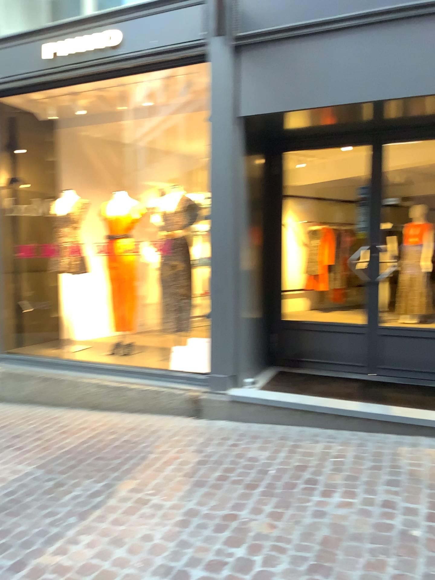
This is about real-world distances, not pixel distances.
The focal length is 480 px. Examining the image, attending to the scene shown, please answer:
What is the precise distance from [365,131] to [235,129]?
1.13m

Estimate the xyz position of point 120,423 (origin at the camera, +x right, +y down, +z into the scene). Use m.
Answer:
(-0.81, 1.17, 4.01)

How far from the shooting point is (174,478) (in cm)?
295

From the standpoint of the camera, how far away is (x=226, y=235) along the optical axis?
3934 millimetres

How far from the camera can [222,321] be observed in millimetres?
4004

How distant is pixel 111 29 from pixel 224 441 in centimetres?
361

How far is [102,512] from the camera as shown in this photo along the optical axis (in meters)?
2.60

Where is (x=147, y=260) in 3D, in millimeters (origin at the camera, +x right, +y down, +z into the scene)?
(-698, -232, 4836)

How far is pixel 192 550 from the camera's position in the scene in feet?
7.20

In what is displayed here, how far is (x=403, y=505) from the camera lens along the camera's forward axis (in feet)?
8.05

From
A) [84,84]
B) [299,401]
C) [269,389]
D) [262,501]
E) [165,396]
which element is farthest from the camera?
[84,84]

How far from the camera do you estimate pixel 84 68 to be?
174 inches

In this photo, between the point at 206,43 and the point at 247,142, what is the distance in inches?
33.8

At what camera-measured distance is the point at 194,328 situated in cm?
478

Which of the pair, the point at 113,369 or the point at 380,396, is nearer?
the point at 380,396

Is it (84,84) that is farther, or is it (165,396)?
(84,84)

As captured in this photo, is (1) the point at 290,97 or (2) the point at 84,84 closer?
(1) the point at 290,97

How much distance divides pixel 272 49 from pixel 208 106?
650 mm

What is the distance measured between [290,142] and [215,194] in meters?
0.93

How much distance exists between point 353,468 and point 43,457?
2123 millimetres

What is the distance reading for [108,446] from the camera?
355 cm

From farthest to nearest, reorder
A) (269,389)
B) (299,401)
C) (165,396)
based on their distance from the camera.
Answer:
(165,396), (269,389), (299,401)

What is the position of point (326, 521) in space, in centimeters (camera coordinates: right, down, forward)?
(54, 117, 237)
